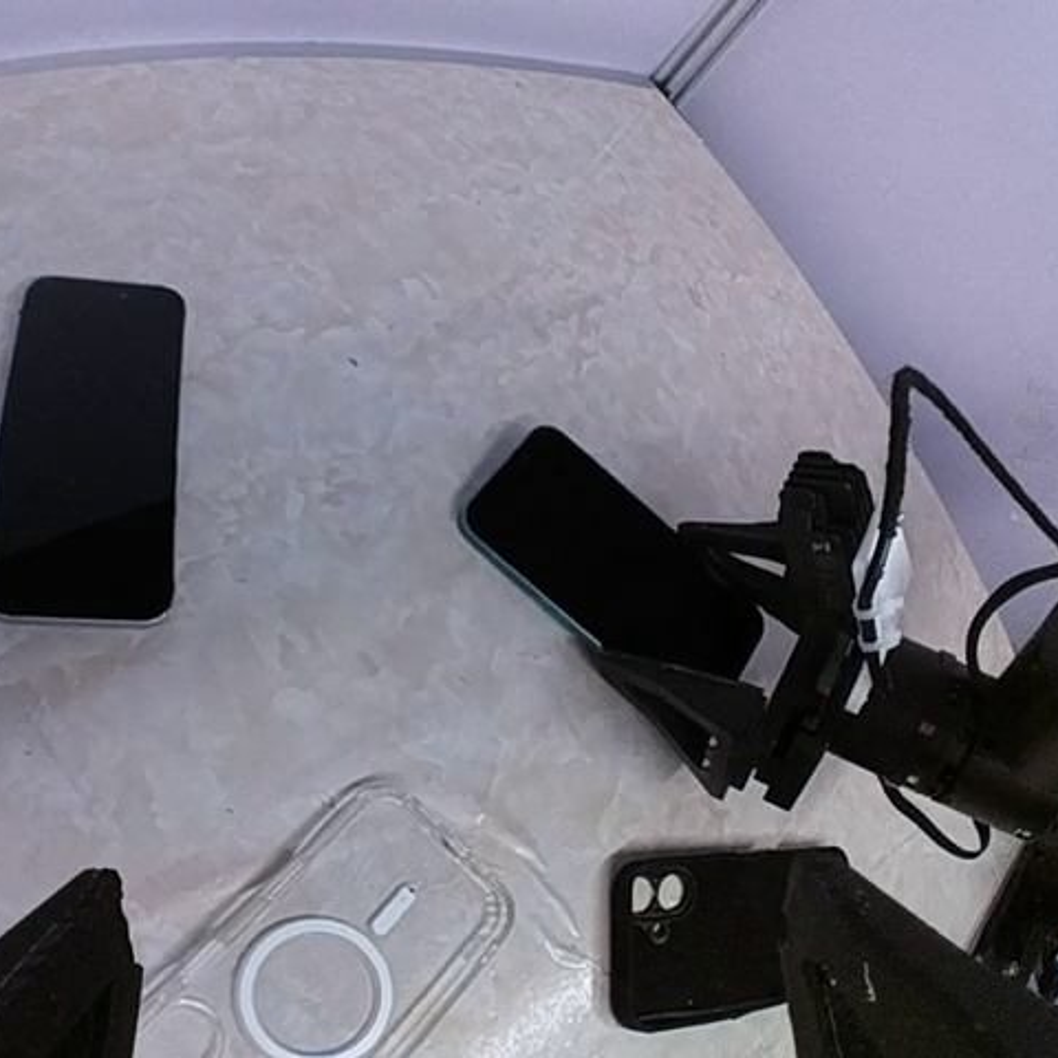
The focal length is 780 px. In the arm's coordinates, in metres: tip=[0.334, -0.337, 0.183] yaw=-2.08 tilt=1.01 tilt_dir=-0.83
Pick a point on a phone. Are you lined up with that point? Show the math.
Phone: at (80, 527)
Going straight down, the gripper lands at: (227, 902)
Offset right in the image ≈ -0.064 m
Offset up in the image ≈ 0.123 m
Image right, in the arm's axes = (cos(yaw), sin(yaw)) = (cos(-2.08), sin(-2.08)) = (-0.487, -0.873)
Image up, in the arm's axes = (-sin(yaw), cos(yaw)) = (0.873, -0.487)
Move = offset right × image right + offset up × image up = -0.064 × (-0.487, -0.873) + 0.123 × (0.873, -0.487) = (0.139, -0.004) m
Target = tip + move = (0.334, -0.337) + (0.139, -0.004) = (0.473, -0.341) m
Length of the move = √(0.139² + (-0.004)²) = 0.139 m
Lined up (within 0.02 m)? 0.139 ≥ 0.02, so no
